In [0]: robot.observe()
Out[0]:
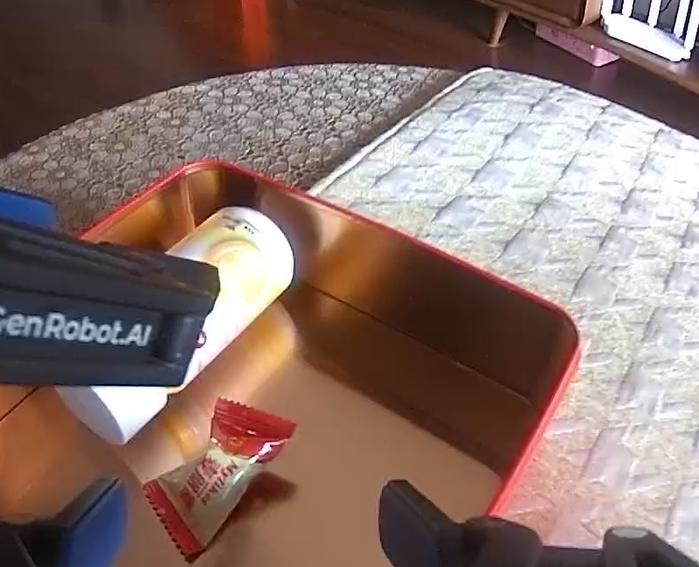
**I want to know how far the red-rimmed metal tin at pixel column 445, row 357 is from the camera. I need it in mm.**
275 millimetres

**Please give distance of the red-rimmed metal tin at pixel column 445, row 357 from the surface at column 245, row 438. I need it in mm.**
99 millimetres

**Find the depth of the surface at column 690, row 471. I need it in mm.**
246 millimetres

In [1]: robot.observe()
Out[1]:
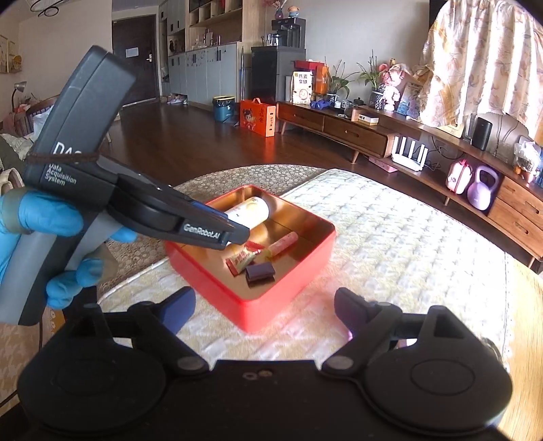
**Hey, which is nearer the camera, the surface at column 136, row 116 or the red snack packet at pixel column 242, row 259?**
The red snack packet at pixel column 242, row 259

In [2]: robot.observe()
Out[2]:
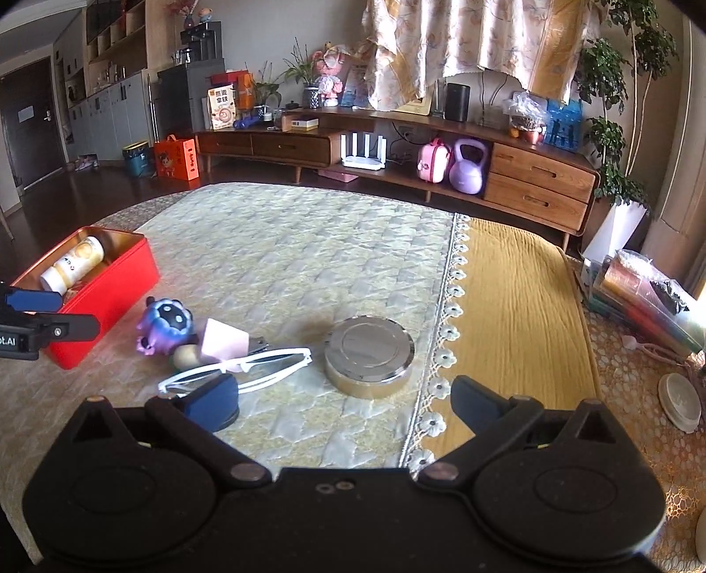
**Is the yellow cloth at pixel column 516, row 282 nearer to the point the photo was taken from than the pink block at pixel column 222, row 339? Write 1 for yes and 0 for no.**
0

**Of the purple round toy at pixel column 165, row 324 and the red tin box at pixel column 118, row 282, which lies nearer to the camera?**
The purple round toy

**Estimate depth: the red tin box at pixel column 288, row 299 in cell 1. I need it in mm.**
310 millimetres

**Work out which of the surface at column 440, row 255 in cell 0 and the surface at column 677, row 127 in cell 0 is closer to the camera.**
The surface at column 440, row 255 in cell 0

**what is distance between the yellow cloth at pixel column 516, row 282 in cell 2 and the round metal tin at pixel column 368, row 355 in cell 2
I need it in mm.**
243 millimetres

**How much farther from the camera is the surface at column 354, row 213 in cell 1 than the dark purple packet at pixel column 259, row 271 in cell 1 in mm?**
149 millimetres

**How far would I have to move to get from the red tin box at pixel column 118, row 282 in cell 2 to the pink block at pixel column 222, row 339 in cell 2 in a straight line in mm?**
166 millimetres

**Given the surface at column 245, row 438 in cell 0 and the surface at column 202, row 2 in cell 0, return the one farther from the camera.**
The surface at column 202, row 2 in cell 0

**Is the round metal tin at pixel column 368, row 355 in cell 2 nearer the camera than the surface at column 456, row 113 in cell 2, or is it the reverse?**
The round metal tin at pixel column 368, row 355 in cell 2

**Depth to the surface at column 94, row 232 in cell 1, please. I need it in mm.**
131 millimetres

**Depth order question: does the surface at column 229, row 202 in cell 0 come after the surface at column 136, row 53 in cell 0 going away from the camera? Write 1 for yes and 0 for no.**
0

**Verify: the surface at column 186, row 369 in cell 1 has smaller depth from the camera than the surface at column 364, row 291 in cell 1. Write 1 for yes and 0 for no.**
1

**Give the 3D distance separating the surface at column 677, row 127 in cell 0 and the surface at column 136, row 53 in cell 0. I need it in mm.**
1484 millimetres

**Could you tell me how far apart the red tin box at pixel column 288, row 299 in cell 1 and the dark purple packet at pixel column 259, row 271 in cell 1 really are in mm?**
56 millimetres

